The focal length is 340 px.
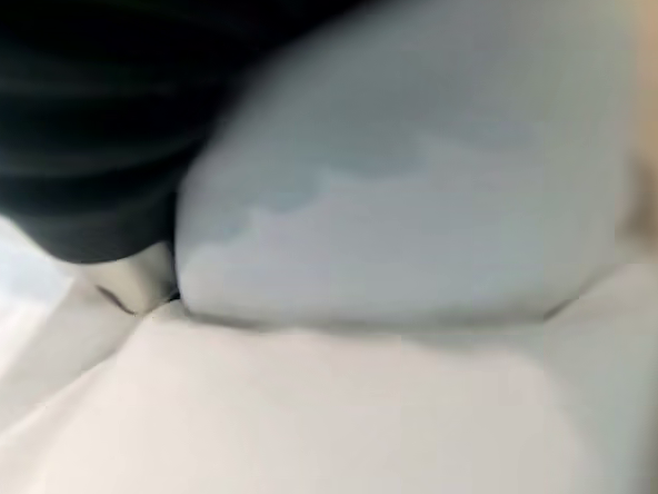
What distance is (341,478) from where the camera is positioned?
0.076 metres

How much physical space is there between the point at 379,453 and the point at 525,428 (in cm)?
3.5

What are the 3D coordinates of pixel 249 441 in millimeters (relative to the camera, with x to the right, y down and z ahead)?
(-17, 41, 68)

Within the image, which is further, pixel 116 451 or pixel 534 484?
pixel 116 451

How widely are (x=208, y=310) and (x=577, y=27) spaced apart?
0.105 m

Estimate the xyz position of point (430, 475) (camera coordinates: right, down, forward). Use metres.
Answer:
(0.018, 0.041, 0.059)

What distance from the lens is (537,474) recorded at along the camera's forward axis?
0.058m

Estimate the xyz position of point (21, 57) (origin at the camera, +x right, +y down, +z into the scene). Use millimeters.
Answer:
(-44, -27, 47)

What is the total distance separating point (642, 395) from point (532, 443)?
0.082 ft

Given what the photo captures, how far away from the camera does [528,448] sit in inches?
2.37

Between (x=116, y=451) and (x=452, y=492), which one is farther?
(x=116, y=451)

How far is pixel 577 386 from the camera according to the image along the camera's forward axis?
6.7 centimetres

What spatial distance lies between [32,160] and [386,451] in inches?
3.77

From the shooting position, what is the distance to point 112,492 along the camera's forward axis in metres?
0.073

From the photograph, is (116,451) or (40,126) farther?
(116,451)

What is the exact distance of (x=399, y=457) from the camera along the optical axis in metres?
0.073

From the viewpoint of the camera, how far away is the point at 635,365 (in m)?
0.068

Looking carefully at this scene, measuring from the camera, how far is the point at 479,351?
73mm

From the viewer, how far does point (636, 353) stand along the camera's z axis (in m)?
0.070

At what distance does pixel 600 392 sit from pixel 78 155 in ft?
0.358
